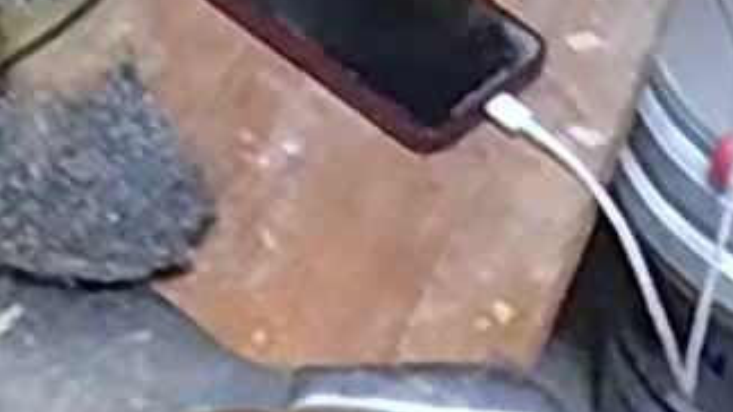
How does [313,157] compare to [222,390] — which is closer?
[222,390]

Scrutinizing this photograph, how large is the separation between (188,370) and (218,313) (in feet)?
0.10

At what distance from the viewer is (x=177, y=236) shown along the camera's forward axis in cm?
58.7

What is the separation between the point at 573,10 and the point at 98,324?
0.822 ft

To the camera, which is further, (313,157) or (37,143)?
(313,157)

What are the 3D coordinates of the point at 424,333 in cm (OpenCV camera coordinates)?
(2.1, 4.6, 60.0)

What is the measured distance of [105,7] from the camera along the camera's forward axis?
27.92 inches

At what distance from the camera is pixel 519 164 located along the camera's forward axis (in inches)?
25.44

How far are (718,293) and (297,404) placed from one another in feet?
1.29

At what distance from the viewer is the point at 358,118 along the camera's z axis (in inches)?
25.94

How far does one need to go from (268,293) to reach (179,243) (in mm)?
40

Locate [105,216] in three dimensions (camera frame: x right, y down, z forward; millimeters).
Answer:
(-89, 3, 579)

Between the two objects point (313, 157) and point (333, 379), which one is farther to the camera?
point (313, 157)

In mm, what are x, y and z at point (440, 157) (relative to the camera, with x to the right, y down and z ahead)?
(29, -19, 648)

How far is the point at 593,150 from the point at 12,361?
0.761 feet

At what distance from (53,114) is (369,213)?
0.400 ft

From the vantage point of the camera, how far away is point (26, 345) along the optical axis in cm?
58.6

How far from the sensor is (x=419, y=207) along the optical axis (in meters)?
0.63

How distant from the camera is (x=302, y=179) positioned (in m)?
0.64

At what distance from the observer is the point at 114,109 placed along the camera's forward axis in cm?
58.2

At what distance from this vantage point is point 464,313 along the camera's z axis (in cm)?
60.2
